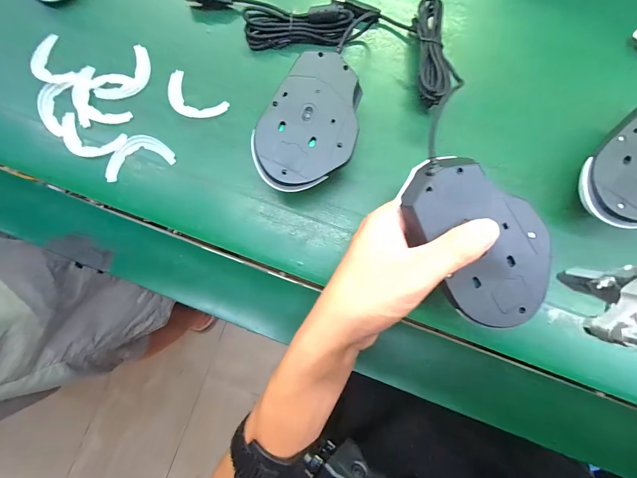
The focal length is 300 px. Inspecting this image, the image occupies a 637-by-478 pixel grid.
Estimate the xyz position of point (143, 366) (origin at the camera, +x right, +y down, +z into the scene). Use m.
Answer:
(-0.649, 0.471, 1.130)

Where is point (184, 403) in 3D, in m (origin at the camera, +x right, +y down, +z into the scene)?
(-0.527, 0.645, 1.193)

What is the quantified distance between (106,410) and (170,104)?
1.293 m

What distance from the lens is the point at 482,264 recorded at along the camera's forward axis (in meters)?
0.196

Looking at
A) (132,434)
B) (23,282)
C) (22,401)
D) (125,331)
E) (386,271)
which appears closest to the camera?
(386,271)

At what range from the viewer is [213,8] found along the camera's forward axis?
31.5cm

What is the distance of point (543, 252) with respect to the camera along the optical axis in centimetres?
19.7

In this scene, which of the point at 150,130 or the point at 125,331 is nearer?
the point at 150,130

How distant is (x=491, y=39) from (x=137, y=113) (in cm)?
35.2

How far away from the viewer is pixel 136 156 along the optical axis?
0.292 meters

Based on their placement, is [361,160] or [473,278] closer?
[473,278]

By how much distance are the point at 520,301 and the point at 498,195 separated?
71 mm

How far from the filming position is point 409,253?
0.189m

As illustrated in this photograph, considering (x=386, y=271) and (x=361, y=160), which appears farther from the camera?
(x=361, y=160)

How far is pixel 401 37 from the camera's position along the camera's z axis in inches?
11.71

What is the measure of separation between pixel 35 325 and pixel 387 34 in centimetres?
50.9

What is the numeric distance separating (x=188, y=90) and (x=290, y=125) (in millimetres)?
136

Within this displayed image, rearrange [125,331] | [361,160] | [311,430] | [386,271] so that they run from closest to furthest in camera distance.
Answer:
[386,271]
[311,430]
[361,160]
[125,331]

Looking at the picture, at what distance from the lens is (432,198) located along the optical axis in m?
0.188

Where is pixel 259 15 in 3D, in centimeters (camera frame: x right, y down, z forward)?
(-5.5, -21.0, 28.7)

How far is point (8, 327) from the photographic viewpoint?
33.7 cm

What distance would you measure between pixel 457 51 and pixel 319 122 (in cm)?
16.9

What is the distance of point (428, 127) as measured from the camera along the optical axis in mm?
284
